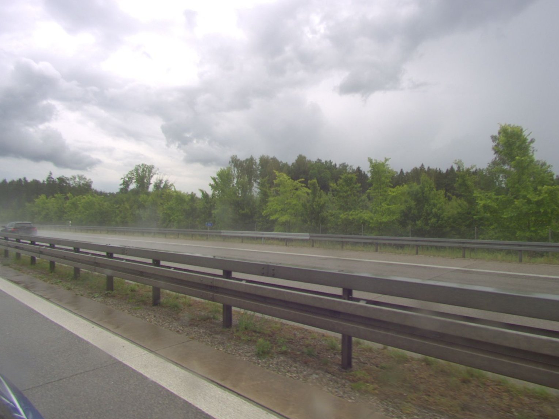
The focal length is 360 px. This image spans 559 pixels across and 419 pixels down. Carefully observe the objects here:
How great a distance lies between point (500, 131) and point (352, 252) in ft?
28.9

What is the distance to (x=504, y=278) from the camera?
13.3 metres

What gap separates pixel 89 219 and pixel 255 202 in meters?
32.6

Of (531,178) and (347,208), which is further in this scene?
(347,208)

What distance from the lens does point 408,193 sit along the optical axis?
65.4ft

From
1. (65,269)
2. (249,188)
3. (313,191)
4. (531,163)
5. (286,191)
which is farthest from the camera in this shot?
(249,188)

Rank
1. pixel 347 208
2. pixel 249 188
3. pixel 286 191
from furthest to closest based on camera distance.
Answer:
pixel 249 188, pixel 286 191, pixel 347 208

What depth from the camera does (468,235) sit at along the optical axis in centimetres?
1744

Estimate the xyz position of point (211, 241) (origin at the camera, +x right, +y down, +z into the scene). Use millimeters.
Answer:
(-5140, 2363, 28198)

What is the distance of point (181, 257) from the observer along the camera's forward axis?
51.0ft

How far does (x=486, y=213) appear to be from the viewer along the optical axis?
16.8 metres

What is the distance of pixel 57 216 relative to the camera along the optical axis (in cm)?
6040

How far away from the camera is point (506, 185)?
16710 mm

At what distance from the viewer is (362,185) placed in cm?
2241

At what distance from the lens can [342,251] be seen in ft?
59.1

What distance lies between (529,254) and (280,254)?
36.9 feet

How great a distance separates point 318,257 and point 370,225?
653 cm

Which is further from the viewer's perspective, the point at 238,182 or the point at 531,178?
the point at 238,182

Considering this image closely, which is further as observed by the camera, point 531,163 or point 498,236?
point 498,236

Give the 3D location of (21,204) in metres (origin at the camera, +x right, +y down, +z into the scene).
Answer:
(-52.94, -1.03, 77.95)

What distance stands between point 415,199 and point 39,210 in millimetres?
69109

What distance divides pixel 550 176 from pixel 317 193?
12828mm

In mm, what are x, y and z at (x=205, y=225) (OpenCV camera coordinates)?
(-5591, 1170, 27979)
